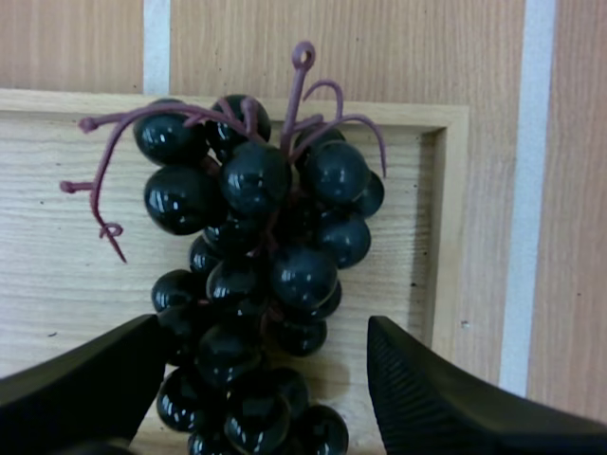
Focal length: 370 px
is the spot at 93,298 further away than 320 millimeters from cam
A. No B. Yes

A

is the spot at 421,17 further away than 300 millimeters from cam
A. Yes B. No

B

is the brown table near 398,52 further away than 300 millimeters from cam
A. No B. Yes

A

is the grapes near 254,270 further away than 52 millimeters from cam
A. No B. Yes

B

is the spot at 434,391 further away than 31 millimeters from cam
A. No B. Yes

B

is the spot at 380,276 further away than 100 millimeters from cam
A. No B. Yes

B

